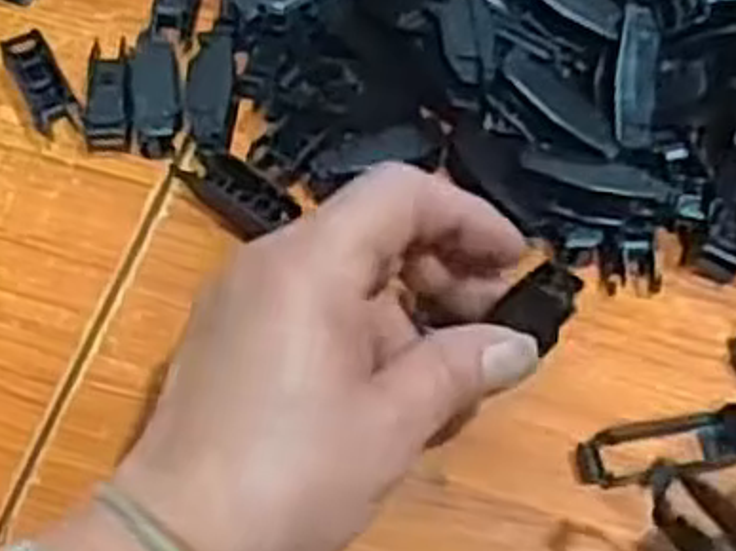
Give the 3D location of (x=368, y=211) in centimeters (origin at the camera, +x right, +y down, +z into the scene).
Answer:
(-0.1, -1.6, 32.9)

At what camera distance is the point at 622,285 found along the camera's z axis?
17.17 inches

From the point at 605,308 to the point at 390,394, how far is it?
135mm

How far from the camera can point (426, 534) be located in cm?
38.5

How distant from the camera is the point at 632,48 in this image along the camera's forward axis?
43.8 cm

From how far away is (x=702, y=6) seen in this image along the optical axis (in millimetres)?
449

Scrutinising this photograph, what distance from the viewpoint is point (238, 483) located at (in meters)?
0.30

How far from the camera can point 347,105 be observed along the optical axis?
0.45 meters

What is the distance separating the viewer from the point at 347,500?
310 millimetres

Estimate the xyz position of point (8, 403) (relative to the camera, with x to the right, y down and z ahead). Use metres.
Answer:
(-0.119, 0.043, 0.399)

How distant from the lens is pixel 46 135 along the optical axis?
1.491ft

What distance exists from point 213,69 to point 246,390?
0.19 meters

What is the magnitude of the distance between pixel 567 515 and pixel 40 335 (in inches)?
7.18

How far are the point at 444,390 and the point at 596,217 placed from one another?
120 mm

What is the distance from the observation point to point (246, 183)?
0.44 metres

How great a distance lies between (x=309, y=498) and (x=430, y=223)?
8.6 cm

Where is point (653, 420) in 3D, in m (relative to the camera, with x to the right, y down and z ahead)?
(0.090, 0.047, 0.409)
